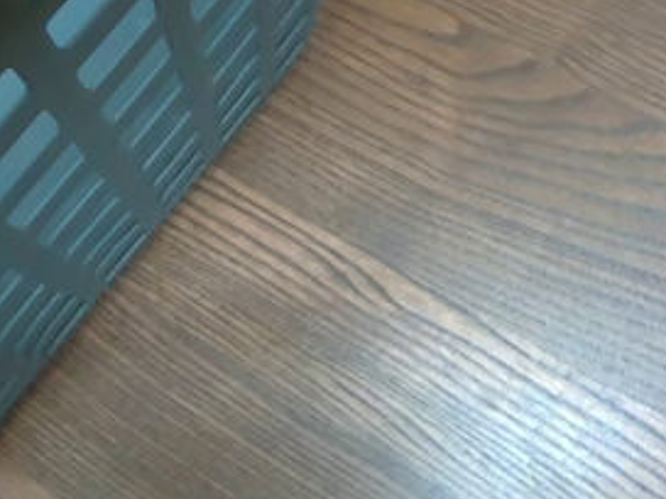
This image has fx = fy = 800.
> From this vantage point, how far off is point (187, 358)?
352 mm
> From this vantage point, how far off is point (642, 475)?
342 mm
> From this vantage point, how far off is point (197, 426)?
346 mm
